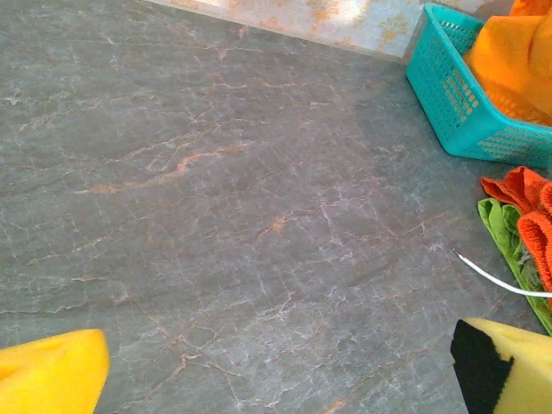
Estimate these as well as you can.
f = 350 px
**Question:** How far do you reckon the point at <63, 143> is from the point at <251, 379>?
A: 0.265 m
B: 0.148 m
**Answer:** A

**Question:** How far away from the viewer does the point at <428, 14> sit?
A: 0.754 m
B: 0.529 m
**Answer:** B

**Question:** camera to the point at <402, 379> distance pls
A: 0.722 m
B: 0.478 m
C: 1.093 m
D: 0.316 m
**Answer:** D

**Question:** Compute the norm of the vector from the point at <548, 293> to the point at <255, 185>.
A: 0.349 m
B: 0.715 m
C: 0.171 m
D: 0.083 m
**Answer:** A

**Question:** The point at <548, 293> — depth?
A: 0.390 m
B: 0.227 m
C: 0.671 m
D: 1.152 m
**Answer:** A

**Question:** Which is the more distant of the point at <255, 185> and the point at <142, 294>?
A: the point at <142, 294>
B: the point at <255, 185>
**Answer:** B

**Question:** Tell me the distance from the viewpoint to the point at <63, 143>.
A: 0.177 m
B: 0.318 m
**Answer:** B

